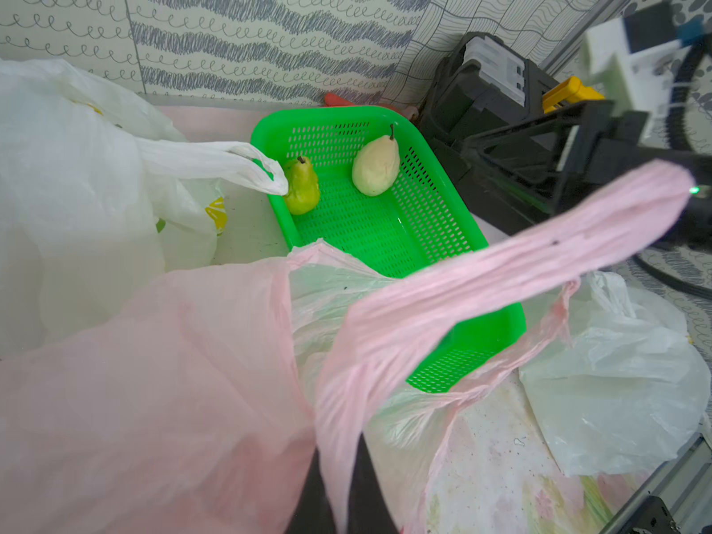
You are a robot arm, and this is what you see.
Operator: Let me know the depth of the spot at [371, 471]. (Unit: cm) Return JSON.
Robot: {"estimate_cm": 7.2}
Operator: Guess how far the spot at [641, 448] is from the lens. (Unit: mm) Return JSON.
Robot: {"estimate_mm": 383}
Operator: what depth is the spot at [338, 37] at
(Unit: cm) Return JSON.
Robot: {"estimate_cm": 46.0}
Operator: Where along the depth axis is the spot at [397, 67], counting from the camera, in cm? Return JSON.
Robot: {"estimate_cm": 54.8}
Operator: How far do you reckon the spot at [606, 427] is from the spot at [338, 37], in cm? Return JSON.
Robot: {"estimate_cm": 62.6}
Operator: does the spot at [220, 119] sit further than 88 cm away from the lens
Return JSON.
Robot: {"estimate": false}
